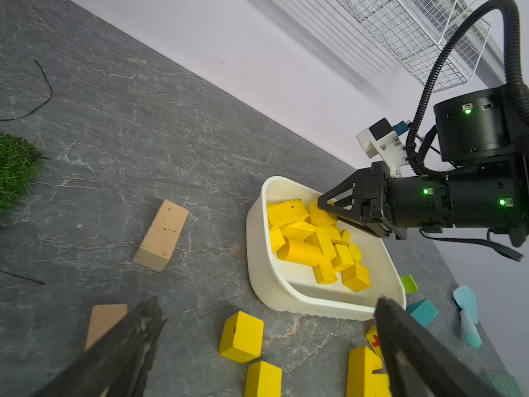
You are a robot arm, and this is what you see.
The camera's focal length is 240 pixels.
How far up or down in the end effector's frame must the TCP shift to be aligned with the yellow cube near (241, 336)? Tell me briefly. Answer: It's 14cm down in the gripper's frame.
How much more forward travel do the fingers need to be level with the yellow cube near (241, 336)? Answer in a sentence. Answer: Along the gripper's pointing direction, the yellow cube near (241, 336) lies ahead of the fingertips by 8cm.
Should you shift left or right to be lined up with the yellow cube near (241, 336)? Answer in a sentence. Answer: The lateral correction needed for the yellow cube near (241, 336) is to the left.
